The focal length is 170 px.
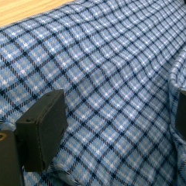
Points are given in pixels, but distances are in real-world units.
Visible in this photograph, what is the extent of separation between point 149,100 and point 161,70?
3.7cm

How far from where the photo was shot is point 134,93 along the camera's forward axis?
0.13 metres

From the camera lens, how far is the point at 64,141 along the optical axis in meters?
0.09

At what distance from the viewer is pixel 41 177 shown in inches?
3.24

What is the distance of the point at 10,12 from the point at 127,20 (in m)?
0.10

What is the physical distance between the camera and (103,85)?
12.4 cm

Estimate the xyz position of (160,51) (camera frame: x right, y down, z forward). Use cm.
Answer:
(6.6, -4.0, 15.8)

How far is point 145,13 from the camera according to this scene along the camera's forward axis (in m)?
0.18

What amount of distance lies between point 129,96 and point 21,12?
0.12 metres

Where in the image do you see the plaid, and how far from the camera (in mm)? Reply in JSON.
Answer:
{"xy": [113, 89], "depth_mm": 126}

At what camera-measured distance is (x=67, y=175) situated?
0.09 m

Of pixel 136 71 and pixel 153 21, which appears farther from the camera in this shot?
pixel 153 21

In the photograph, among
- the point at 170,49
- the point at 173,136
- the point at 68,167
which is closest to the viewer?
the point at 68,167

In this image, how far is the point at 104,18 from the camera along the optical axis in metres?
0.15

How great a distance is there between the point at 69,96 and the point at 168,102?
0.255 ft

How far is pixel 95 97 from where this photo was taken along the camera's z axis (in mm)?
120

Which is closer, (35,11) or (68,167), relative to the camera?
(68,167)

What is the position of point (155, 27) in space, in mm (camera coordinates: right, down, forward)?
(66, -69, 171)
